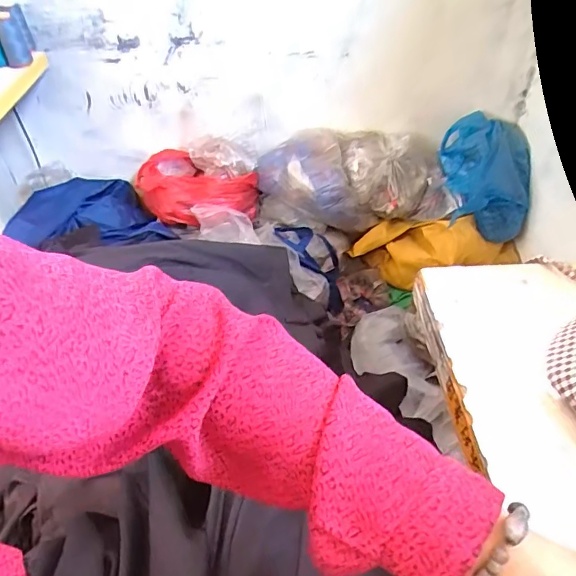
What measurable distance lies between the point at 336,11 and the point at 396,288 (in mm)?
781

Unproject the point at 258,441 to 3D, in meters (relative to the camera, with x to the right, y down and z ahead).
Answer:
(-0.016, 0.085, 0.261)

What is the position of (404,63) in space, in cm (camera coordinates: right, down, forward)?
(32.0, -61.9, 130.0)

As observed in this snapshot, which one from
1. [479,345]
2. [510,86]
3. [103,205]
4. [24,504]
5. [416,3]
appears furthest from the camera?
[103,205]

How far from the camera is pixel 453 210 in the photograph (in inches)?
52.55

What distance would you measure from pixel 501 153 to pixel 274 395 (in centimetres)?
125.8

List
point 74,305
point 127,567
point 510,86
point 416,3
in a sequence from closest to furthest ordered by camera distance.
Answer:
point 74,305 → point 127,567 → point 416,3 → point 510,86

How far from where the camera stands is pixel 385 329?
1353 mm

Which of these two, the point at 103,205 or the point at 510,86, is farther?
the point at 103,205

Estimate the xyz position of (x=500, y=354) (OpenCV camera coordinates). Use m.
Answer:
(0.223, 0.070, 0.496)

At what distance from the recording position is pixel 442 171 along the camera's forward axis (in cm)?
136.6

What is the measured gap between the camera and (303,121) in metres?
1.39

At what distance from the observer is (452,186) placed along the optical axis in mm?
1340

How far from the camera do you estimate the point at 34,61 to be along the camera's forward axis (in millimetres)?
1142

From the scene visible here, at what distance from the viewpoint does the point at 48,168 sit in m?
1.48

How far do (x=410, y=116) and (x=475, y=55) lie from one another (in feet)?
0.75

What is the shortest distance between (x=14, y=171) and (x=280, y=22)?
2.998 ft

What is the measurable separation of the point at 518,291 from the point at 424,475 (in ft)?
1.30

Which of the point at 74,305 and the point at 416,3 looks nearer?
the point at 74,305

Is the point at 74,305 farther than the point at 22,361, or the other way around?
the point at 74,305

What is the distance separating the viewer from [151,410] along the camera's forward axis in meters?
0.30

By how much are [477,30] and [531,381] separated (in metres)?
1.11

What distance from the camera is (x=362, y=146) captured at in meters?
1.35
